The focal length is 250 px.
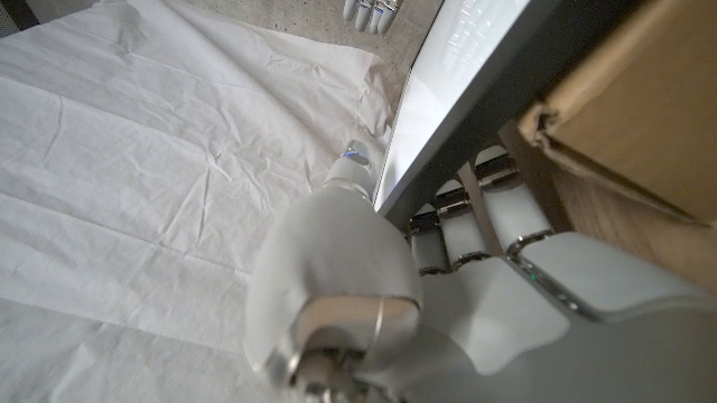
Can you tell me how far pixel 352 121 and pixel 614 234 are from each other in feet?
2.31

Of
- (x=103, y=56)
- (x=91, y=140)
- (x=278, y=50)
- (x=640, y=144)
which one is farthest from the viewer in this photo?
(x=278, y=50)

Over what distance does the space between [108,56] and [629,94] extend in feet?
2.86

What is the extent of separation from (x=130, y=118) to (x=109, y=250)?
26.8 cm

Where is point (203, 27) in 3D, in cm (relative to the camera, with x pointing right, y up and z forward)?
(-45.6, 49.9, 72.3)

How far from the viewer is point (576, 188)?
114 mm

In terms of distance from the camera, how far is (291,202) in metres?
0.52

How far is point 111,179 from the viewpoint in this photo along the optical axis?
430 millimetres

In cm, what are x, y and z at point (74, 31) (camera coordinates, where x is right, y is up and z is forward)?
(-65.6, 38.5, 57.2)

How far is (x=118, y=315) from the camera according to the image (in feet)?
1.15

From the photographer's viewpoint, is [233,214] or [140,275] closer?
[140,275]

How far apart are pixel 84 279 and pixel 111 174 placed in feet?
0.57

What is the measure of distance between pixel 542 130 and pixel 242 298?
45.6 centimetres

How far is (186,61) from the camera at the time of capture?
63.6 cm

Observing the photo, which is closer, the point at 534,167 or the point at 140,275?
the point at 534,167

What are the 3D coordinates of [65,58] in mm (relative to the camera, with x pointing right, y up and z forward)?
(-623, 302, 526)

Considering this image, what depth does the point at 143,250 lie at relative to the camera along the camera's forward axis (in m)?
0.40

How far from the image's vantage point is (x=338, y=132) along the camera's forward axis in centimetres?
69.2

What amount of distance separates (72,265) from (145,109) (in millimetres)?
320

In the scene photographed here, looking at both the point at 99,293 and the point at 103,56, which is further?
the point at 103,56

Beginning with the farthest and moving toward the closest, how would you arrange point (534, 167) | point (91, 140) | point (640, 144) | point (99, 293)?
point (91, 140) → point (99, 293) → point (534, 167) → point (640, 144)

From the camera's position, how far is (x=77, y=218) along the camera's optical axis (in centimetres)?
38.7

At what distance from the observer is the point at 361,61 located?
766mm
